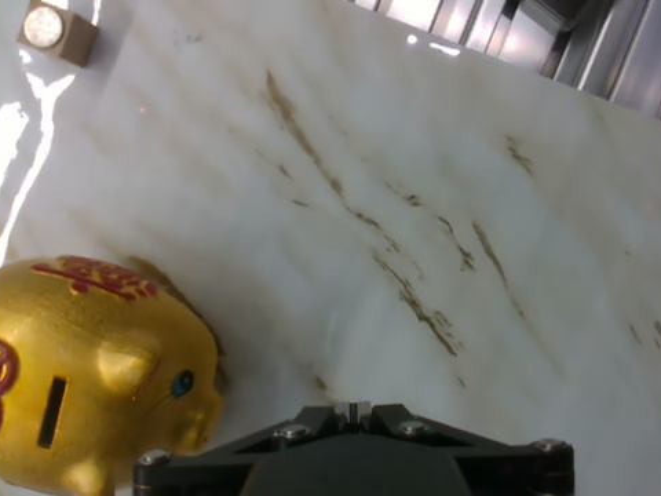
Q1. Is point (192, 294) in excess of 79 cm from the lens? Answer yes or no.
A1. no

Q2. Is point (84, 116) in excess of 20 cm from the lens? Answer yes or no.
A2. yes

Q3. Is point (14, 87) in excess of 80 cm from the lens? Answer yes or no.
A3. no

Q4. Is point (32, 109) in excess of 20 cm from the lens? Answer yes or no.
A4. yes

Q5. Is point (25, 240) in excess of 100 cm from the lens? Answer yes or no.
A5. no

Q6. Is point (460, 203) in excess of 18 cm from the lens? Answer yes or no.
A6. yes

